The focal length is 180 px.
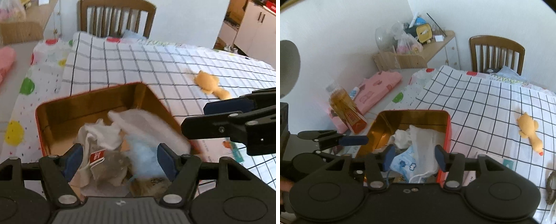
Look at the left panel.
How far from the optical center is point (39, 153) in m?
0.243

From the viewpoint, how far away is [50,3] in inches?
26.66

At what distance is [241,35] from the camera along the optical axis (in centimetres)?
228.9

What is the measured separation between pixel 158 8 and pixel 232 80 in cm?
87.1

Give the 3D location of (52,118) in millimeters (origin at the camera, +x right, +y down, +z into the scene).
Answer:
(-133, 10, 257)

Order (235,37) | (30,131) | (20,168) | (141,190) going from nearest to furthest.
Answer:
(20,168), (141,190), (30,131), (235,37)

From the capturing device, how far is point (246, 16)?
2.075 metres

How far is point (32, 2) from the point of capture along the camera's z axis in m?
0.662

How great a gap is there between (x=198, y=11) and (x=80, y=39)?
1.138 meters

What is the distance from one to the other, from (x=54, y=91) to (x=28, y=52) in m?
0.194

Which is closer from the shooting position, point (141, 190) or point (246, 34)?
point (141, 190)

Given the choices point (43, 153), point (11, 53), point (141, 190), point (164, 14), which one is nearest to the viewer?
point (43, 153)

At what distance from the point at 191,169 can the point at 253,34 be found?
284.8 centimetres

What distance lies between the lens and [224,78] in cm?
49.4

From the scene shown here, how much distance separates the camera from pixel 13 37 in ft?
1.377

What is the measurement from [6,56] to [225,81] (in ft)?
2.009

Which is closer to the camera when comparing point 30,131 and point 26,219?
point 26,219

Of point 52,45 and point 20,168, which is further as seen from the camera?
point 52,45

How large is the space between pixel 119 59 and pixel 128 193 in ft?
1.109

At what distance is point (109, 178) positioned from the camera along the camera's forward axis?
0.695 feet

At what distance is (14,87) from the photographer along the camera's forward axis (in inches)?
12.44

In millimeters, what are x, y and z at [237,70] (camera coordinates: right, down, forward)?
(365, -146, 561)

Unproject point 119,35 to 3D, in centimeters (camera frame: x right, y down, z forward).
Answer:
(-10.7, -47.6, 104.8)
